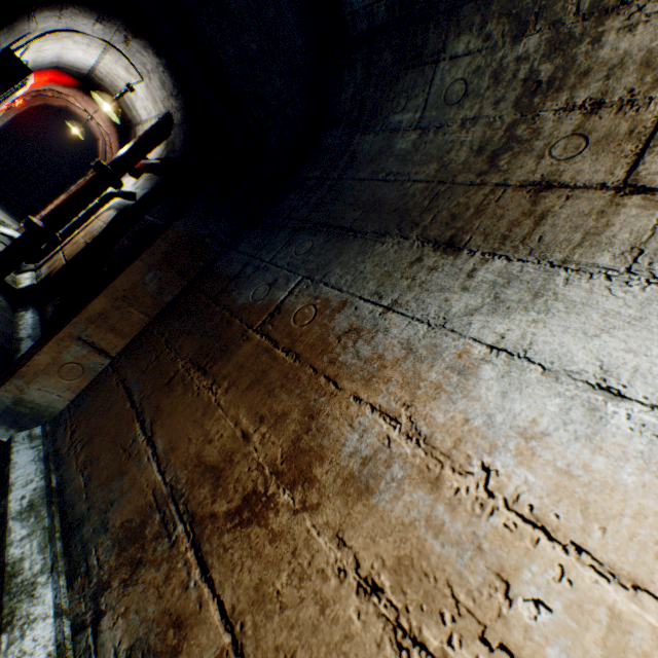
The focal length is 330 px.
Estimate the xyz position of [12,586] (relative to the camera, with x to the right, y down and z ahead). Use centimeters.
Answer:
(-109, 88, 113)

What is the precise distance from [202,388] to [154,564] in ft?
2.04

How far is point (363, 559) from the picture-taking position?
77 centimetres

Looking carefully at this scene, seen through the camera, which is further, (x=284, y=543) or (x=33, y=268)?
(x=33, y=268)

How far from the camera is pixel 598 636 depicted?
55 cm

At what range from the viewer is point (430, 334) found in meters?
1.05

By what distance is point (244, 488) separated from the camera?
3.39ft

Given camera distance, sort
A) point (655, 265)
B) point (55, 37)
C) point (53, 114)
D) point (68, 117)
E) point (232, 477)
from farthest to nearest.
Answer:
1. point (68, 117)
2. point (53, 114)
3. point (55, 37)
4. point (232, 477)
5. point (655, 265)

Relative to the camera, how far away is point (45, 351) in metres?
1.71

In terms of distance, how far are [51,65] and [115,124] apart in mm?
1815

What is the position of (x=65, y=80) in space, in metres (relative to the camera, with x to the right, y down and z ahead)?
(-4.72, -4.45, 5.89)

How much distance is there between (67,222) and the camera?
13.6ft

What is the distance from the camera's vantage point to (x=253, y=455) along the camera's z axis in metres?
1.09

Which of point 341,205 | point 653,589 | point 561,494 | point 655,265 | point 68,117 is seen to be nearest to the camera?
point 653,589

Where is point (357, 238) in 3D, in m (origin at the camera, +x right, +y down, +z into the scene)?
(0.13, -0.42, 1.54)

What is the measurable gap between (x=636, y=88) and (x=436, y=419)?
50.7 inches

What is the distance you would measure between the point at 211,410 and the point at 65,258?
13.9 feet

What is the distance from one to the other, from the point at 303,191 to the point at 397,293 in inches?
47.3

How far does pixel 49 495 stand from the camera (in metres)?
1.44

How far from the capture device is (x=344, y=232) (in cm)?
161

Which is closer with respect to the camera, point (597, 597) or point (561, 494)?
point (597, 597)

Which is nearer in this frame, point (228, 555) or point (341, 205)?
point (228, 555)

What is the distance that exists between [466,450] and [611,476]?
27 cm
